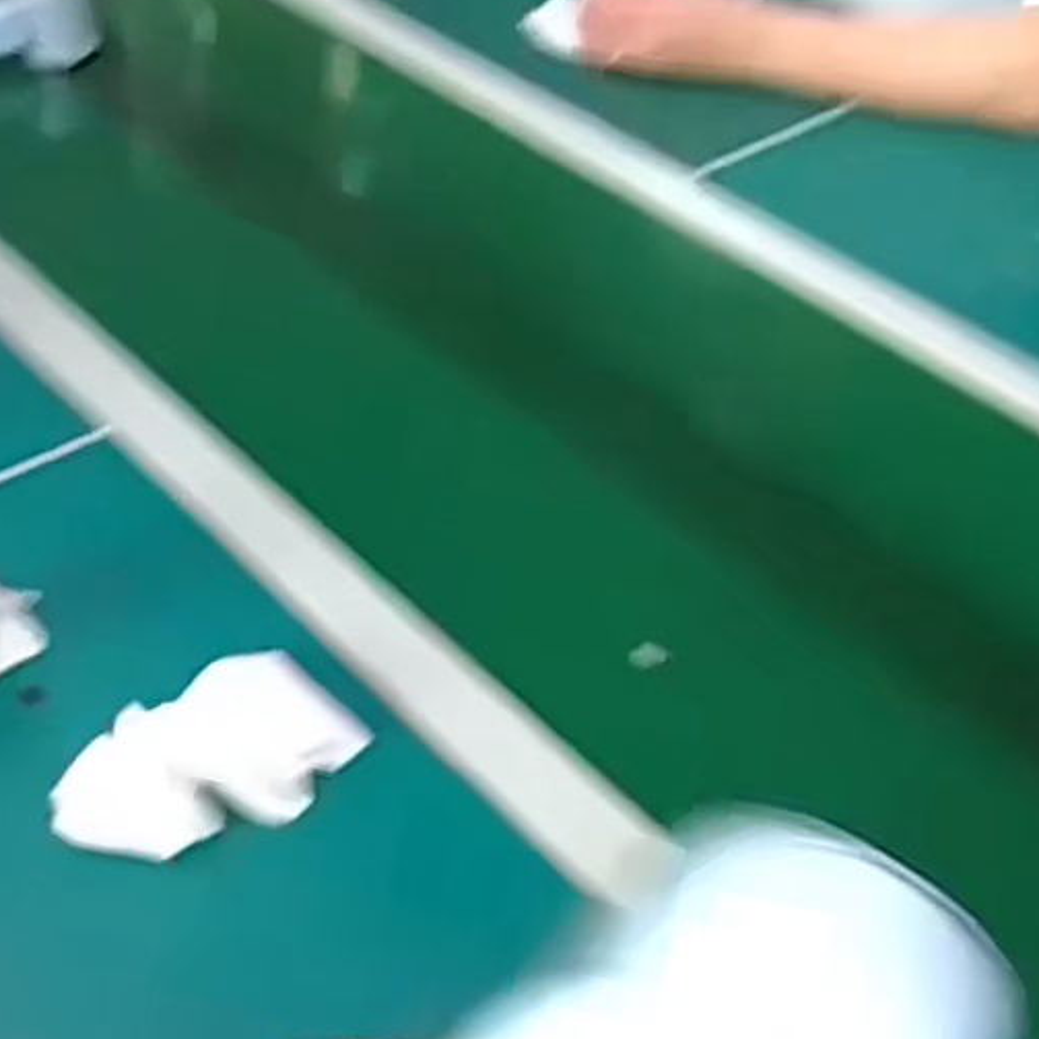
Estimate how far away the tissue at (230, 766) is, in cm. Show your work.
Opposite edges: (64, 843), (338, 701)
True size ≈ 13.1 cm
Apparent size = √((338 - 64)² + (843 - 701)²) = 309 px
Focal length ≈ 1320 px
Distance from the camera = focal length × true size / apparent size = 1320 × 13.1 / 309 = 56.0 cm
